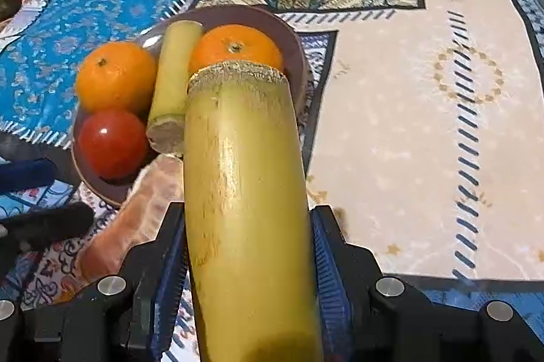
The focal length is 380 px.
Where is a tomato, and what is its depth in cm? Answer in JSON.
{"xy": [113, 146], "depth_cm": 22.9}
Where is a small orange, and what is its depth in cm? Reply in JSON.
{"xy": [117, 75], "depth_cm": 25.4}
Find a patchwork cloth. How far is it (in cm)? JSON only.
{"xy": [471, 143], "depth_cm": 20.2}
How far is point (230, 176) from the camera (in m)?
0.099
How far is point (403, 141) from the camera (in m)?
0.218
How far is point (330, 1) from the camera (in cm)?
32.7
